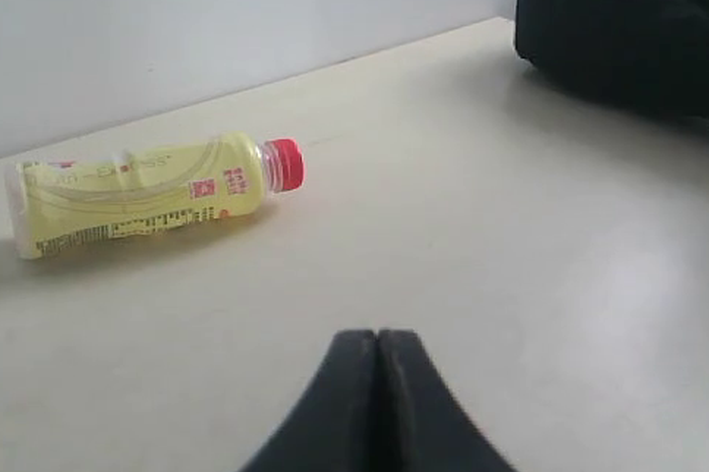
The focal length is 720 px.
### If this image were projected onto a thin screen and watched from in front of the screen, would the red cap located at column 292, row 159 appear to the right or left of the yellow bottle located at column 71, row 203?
Right.

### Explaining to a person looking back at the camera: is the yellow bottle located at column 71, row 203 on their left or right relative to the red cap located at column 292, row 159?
Right.

